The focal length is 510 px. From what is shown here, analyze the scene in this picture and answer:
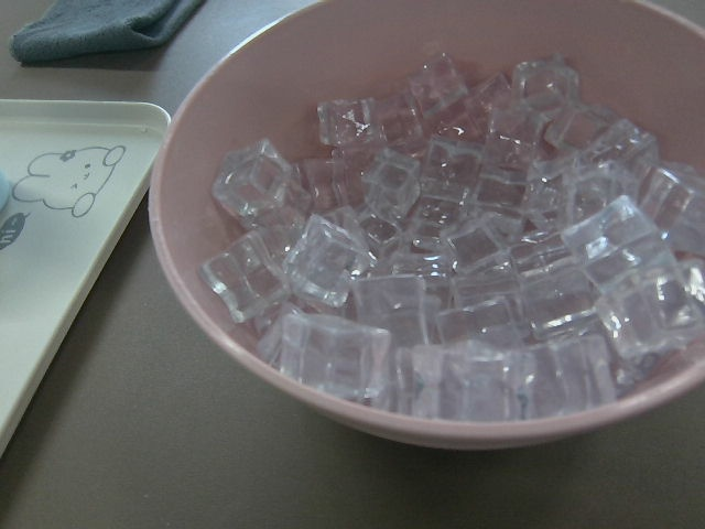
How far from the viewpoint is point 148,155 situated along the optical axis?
12.75 inches

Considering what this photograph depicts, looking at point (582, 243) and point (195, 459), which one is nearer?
point (582, 243)

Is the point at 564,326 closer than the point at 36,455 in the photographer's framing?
Yes

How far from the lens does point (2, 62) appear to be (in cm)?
41.3

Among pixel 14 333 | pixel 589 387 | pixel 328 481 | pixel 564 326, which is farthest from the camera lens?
pixel 14 333

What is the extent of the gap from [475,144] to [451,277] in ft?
0.212

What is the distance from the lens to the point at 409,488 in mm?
196

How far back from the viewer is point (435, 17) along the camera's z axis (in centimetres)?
23.0

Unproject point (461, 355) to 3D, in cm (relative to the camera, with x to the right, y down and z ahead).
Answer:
(3.5, 2.8, 16.4)

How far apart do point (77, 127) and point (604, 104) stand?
324 millimetres

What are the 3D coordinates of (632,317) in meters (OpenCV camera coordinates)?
(0.088, 0.016, 0.160)

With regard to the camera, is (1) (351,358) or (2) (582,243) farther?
(2) (582,243)

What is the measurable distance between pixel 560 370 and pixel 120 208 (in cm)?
25.4

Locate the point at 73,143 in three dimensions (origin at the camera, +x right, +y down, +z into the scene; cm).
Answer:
(-18.6, -8.2, 34.0)

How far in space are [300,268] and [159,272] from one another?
102 millimetres

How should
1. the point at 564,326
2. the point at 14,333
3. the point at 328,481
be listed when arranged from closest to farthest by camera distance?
1. the point at 564,326
2. the point at 328,481
3. the point at 14,333

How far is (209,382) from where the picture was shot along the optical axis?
231 millimetres

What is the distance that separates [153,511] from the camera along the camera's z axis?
20.3 centimetres

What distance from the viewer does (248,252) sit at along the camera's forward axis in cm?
20.1

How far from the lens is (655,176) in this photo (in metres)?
0.188

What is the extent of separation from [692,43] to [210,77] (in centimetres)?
17.7

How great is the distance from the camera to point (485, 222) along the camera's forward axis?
0.224 m

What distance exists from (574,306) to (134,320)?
0.201 metres
